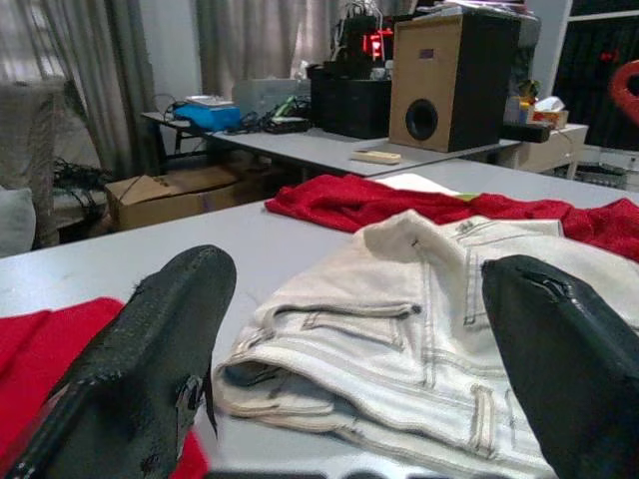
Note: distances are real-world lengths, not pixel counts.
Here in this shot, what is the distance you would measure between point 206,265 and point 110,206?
1336 millimetres

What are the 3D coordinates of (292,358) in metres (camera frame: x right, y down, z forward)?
(-0.019, 0.076, 0.263)

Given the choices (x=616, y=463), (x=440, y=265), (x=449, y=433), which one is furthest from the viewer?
(x=440, y=265)

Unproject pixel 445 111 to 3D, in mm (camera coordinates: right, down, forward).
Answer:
(317, -332, 1025)

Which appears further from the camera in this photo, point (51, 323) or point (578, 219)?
point (578, 219)

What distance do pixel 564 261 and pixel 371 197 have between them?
0.31 metres

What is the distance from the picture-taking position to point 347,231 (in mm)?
559

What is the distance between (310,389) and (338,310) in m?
0.08

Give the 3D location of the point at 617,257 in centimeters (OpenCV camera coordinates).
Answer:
(24.8, 1.3, 33.6)

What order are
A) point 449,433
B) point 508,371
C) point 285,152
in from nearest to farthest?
point 508,371 < point 449,433 < point 285,152

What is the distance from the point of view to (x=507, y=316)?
0.288ft

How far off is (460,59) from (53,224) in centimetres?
110.1

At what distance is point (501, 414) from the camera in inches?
9.91

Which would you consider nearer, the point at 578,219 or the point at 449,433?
the point at 449,433

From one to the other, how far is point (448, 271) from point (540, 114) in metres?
1.29

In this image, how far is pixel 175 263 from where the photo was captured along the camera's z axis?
0.276ft

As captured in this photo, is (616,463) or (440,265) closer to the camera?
(616,463)

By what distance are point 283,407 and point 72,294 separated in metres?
0.28

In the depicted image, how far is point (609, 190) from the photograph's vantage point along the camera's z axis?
30.52 inches

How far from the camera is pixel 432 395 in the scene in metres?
0.26

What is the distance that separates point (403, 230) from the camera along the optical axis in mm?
401

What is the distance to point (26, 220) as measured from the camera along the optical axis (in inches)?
37.88

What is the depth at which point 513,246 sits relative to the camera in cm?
35.3
